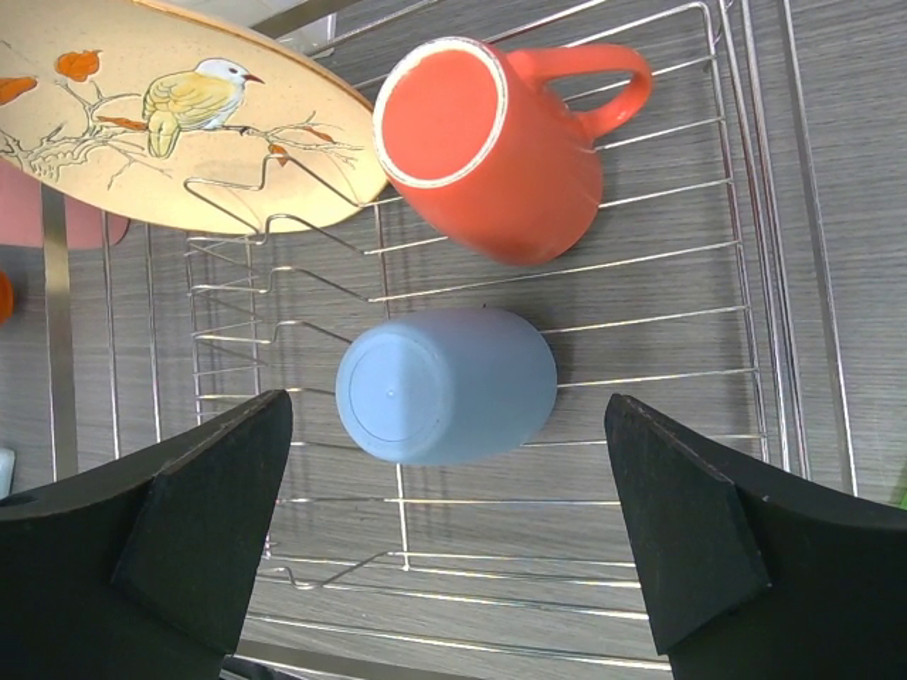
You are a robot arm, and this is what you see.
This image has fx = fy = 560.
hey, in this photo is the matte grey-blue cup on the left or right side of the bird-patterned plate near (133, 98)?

Right

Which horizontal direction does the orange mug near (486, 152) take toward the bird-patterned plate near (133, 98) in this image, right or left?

Left

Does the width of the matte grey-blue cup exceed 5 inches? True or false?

False

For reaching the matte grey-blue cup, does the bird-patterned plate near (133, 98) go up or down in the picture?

Down

